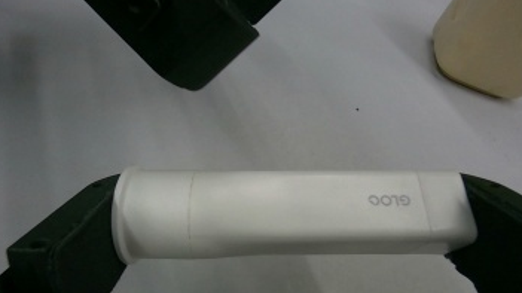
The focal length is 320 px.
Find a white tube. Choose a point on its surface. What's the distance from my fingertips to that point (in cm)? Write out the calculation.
Where the fingertips would meet: pixel (283, 182), depth ~ 11.2 cm
White tube: pixel (189, 214), depth ~ 7.1 cm
Forward = object depth - fingertip depth = 7.1 - 11.2 = -4.1 cm
Right of the fingertips ~ -2.4 cm
Down from the fingertips ~ 0.5 cm
Total distance = sqrt(forward**2 + right**2 + down**2) = sqrt((-4.1)**2 + (-2.4)**2 + 0.5**2) = 4.8 cm
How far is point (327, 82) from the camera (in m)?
0.23
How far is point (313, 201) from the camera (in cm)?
7.2
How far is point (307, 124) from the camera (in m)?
0.20
